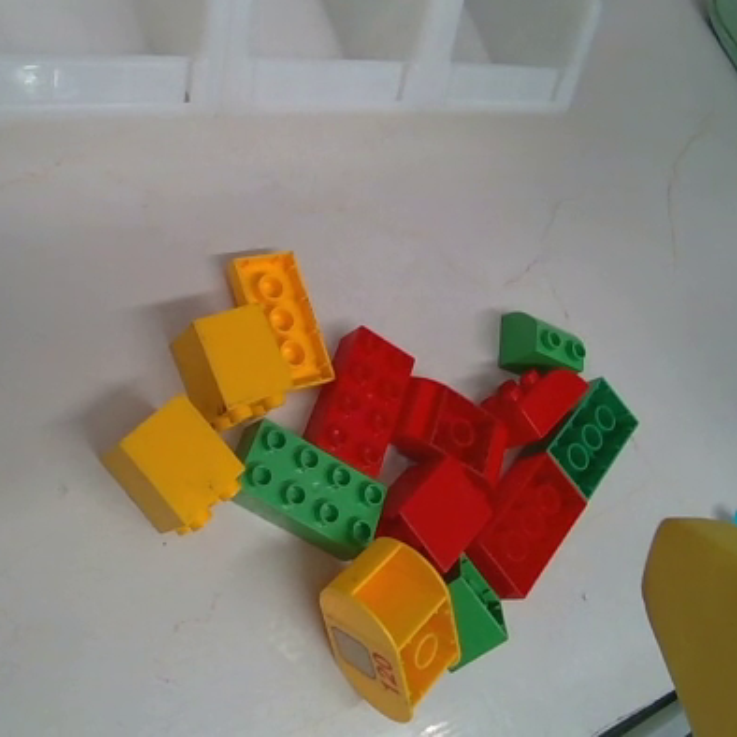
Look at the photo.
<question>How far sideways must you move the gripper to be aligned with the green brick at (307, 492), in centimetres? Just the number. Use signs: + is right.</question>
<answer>1.4</answer>
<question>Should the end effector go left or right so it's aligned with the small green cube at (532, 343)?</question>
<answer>right</answer>
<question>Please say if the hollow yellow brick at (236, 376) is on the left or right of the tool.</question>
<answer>left</answer>
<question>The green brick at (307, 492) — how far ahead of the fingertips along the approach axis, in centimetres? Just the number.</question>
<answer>15.8</answer>
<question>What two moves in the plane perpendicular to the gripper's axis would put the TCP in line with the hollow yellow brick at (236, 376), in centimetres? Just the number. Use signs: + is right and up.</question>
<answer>-1.4, -8.5</answer>
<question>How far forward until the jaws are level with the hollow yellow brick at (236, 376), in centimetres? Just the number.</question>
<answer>17.6</answer>
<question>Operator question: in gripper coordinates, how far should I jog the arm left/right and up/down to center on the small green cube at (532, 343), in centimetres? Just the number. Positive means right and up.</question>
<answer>13.1, -11.3</answer>
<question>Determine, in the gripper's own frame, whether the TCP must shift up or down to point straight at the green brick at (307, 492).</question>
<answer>down</answer>
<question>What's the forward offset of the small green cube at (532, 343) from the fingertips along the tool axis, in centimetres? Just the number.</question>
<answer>25.2</answer>
